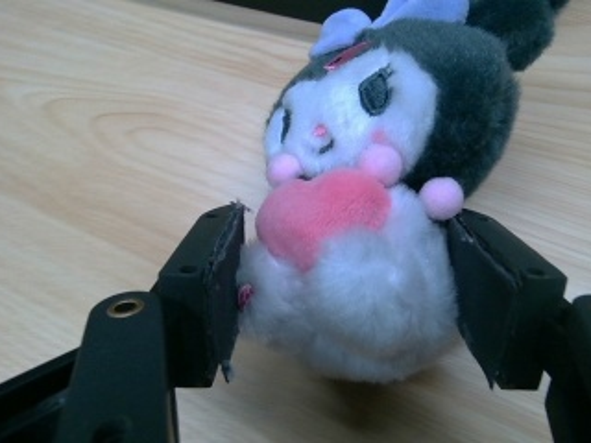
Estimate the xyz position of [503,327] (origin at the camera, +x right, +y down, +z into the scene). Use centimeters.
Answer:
(3.6, 1.8, 6.8)

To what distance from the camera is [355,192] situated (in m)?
0.074

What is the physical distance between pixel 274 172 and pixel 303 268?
30 millimetres

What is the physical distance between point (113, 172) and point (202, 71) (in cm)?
6.3

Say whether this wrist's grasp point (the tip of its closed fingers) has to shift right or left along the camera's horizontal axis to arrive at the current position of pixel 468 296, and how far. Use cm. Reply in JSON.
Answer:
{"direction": "right", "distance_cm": 2.2}

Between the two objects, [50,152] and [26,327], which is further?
[50,152]

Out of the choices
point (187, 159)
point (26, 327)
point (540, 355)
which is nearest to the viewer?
point (540, 355)

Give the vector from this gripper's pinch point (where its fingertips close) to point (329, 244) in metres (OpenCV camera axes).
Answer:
(-0.007, -0.002, -0.042)

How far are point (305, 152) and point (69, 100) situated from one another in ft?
0.494

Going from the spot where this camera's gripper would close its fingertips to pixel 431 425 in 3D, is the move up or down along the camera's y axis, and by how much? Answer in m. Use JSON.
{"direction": "down", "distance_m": 0.047}

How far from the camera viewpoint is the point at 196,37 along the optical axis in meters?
0.201

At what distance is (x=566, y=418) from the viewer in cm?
6.1

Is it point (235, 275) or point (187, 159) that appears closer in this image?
point (235, 275)

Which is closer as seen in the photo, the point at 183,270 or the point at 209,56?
the point at 183,270

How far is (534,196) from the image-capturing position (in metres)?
0.133

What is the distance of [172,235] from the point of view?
144mm

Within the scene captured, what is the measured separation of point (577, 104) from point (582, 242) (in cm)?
6.2

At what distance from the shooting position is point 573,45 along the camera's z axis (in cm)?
16.7

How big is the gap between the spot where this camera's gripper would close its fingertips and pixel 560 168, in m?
0.088

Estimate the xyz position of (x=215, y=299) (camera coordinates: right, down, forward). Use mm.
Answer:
(-14, 14, 71)

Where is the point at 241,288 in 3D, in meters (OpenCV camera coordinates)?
(-0.011, 0.014, 0.083)

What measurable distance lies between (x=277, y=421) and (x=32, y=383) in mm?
66

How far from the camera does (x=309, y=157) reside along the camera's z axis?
0.296ft

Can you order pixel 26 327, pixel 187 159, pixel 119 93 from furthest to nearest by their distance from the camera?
pixel 119 93 → pixel 187 159 → pixel 26 327

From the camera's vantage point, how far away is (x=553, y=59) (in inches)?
6.44

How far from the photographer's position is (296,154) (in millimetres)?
93

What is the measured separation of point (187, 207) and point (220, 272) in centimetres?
8.0
